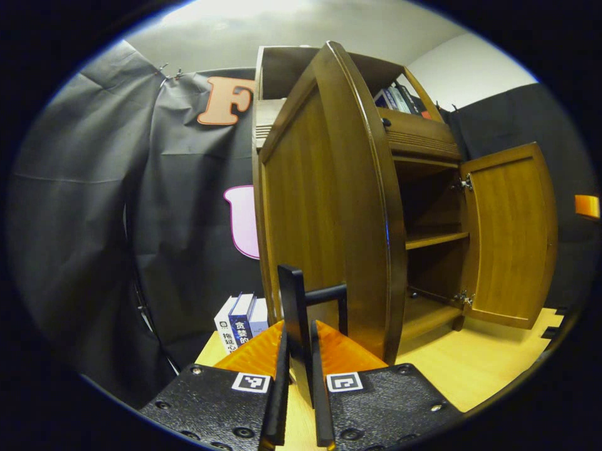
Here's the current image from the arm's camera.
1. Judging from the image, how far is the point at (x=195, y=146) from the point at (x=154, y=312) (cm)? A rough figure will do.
20
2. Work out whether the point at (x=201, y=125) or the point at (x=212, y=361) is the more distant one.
point at (x=201, y=125)
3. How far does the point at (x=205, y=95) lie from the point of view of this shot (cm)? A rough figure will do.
18
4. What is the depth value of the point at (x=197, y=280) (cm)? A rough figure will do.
18
